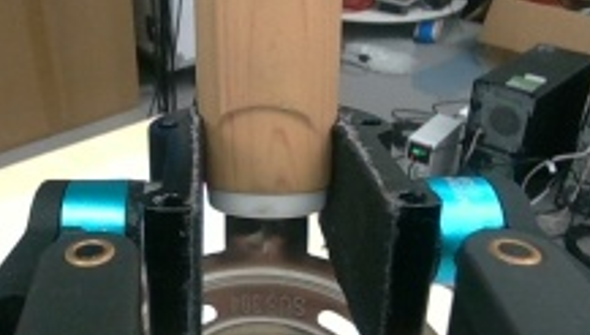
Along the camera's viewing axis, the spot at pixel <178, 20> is 194.3 centimetres out.
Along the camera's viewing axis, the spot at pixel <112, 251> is 6.4 centimetres out.
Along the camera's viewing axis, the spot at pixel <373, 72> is 248.3 centimetres out.
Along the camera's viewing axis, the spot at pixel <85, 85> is 200.5 centimetres out.
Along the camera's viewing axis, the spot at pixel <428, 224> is 7.8 centimetres out.
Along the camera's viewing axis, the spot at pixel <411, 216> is 7.8 centimetres out.
